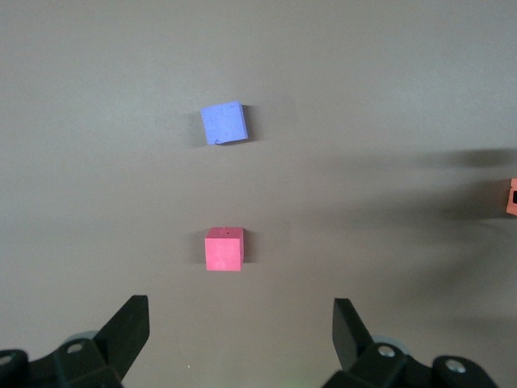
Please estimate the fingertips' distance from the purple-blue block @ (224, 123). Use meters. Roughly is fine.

0.37 m

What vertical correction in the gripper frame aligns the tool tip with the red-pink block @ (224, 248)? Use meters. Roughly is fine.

0.06 m down

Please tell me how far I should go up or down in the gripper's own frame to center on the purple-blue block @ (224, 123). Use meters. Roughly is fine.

0.15 m up

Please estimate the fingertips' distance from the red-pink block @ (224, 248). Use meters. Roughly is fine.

0.37 m

